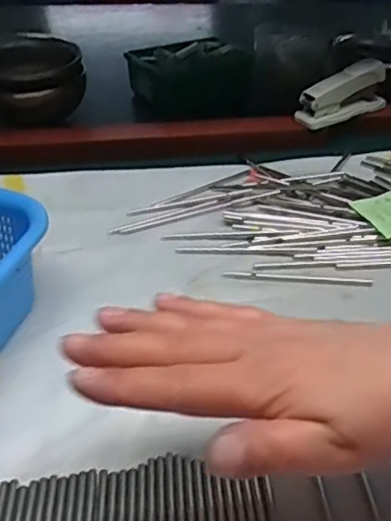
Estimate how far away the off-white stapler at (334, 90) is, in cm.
66.8
